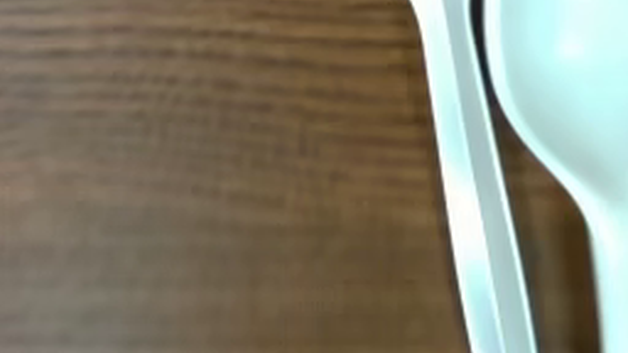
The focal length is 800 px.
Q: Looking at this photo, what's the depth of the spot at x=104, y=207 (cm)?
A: 14.4
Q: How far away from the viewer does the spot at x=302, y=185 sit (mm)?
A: 137
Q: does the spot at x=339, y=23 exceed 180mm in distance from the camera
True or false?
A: false
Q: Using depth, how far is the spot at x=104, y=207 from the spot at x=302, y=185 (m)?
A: 0.035
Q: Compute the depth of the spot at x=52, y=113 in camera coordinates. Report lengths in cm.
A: 14.0
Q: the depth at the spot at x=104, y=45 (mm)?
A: 135
